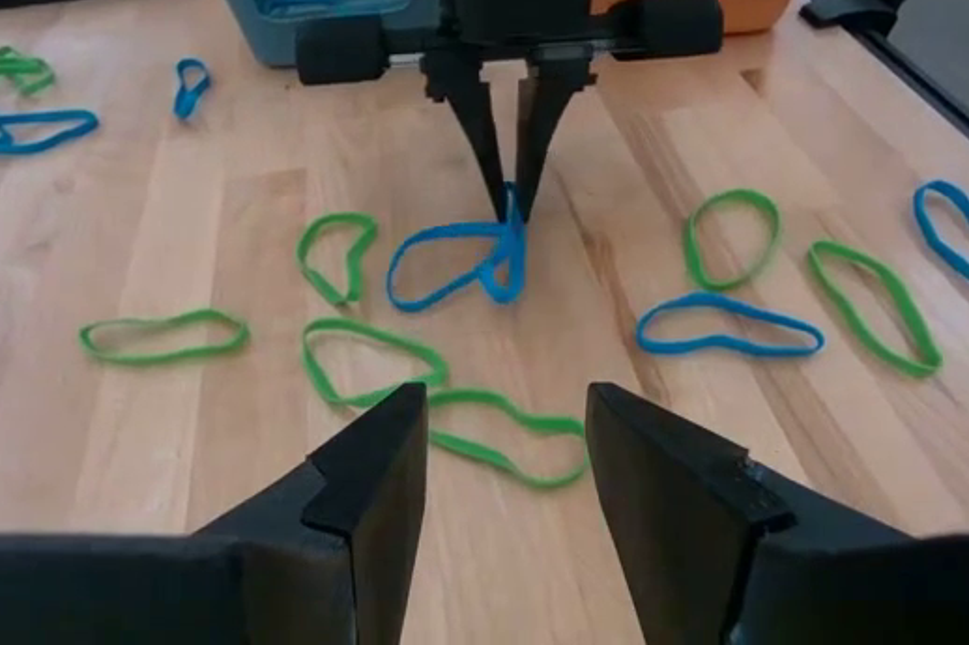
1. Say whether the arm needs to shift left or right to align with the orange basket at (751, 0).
right
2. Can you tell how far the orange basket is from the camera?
15.3 inches
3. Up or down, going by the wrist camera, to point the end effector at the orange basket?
up
